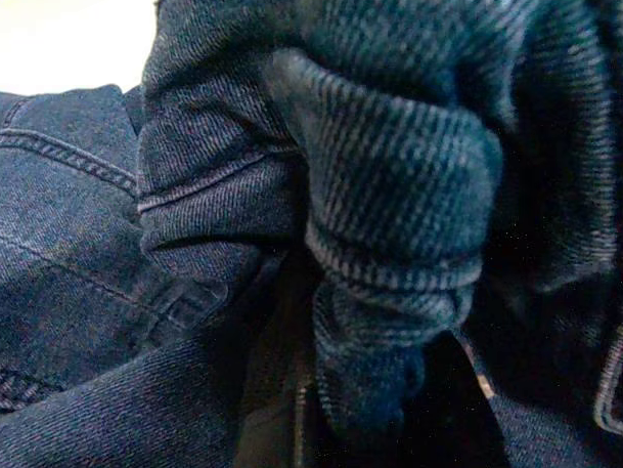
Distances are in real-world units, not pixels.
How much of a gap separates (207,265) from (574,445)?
0.274ft

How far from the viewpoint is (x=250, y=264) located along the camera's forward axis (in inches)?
3.22

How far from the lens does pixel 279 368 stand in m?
0.062

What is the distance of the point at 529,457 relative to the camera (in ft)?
0.274

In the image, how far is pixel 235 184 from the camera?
0.240 ft

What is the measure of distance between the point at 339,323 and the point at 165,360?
0.147ft

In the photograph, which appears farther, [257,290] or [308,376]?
[257,290]

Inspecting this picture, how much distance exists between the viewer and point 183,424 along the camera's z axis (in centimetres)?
8.0

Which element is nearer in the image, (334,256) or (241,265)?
(334,256)

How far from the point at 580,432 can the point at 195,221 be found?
0.089 metres

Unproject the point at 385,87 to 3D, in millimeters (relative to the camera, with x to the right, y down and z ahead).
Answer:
(9, -18, 51)

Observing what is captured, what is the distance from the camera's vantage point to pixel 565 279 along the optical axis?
6.3cm

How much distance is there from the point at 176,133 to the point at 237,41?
20 millimetres

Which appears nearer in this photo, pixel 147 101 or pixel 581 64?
pixel 581 64

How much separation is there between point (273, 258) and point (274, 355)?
0.073 ft

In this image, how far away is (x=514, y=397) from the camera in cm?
8.8

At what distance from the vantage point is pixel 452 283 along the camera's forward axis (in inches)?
2.11

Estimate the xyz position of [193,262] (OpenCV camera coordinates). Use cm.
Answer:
(-2.3, 0.6, 8.1)

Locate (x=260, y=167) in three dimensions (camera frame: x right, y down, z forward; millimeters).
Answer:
(-9, -11, 72)

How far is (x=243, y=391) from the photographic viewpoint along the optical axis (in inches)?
2.47
